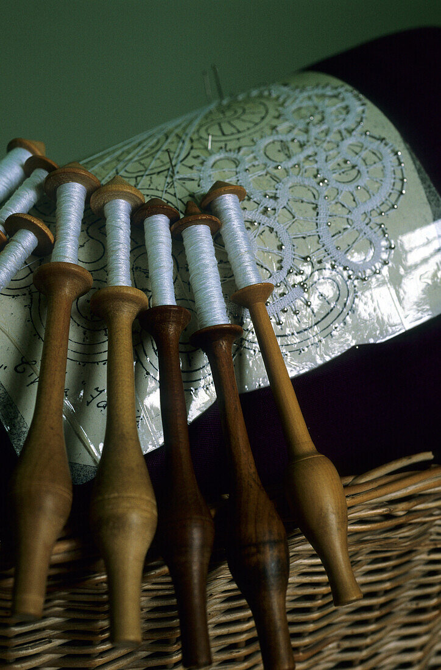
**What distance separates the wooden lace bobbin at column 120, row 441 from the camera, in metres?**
0.173

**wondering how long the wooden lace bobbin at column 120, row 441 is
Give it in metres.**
0.118

